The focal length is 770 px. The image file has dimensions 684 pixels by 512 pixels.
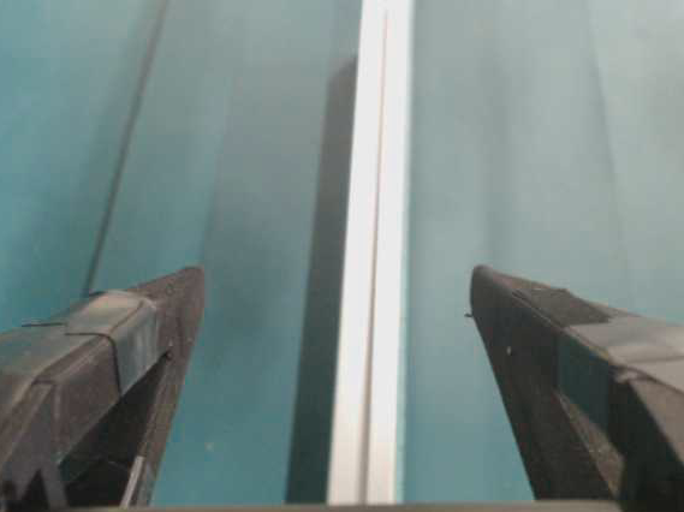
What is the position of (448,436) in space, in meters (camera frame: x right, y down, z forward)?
(0.060, 0.102, 0.431)

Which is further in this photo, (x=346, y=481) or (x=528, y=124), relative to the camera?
(x=528, y=124)

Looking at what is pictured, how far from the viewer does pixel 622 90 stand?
0.58m

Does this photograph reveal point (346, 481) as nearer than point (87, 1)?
Yes

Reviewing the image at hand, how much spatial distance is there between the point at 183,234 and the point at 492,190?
0.21 metres

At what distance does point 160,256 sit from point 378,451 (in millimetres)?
184

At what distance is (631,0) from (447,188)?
0.28 metres

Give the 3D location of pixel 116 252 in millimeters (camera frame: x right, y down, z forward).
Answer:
(-140, -2, 475)

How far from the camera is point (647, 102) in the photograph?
22.70 inches

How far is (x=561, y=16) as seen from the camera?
627 mm

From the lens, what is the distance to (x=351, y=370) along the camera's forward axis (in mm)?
410

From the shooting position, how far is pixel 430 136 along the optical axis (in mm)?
542

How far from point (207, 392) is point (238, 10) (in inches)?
12.76

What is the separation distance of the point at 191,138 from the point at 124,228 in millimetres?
86

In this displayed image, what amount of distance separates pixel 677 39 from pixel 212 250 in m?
0.42

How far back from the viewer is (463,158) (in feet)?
1.74

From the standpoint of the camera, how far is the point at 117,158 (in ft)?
1.71

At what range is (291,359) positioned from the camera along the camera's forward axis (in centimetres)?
44.8

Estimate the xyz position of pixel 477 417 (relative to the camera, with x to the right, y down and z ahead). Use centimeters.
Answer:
(7.7, 9.2, 43.6)

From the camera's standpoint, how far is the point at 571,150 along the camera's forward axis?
1.774 ft

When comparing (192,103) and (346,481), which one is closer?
(346,481)
